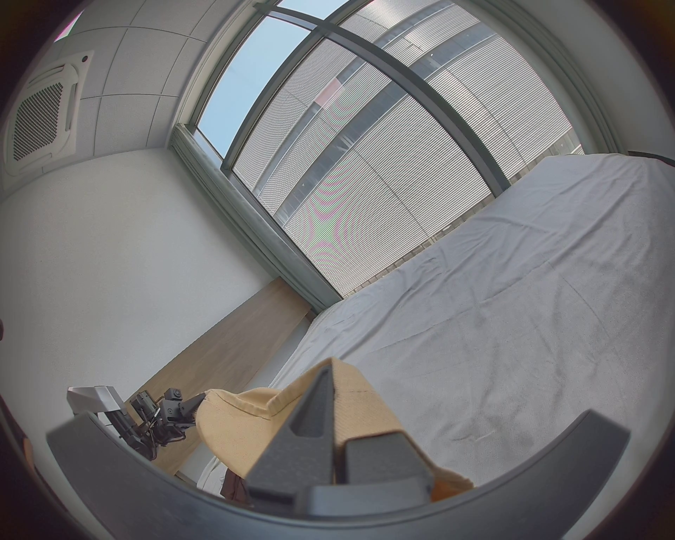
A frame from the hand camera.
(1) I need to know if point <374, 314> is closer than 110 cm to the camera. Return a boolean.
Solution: true
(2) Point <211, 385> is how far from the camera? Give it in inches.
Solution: About 29.5 in.
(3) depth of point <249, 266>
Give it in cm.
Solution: Looks like 147.1 cm.
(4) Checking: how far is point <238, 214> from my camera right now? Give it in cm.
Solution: The camera is 137.3 cm from point <238, 214>.
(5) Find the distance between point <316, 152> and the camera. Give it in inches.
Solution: About 45.7 in.
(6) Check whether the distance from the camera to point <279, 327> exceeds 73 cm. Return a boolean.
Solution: true
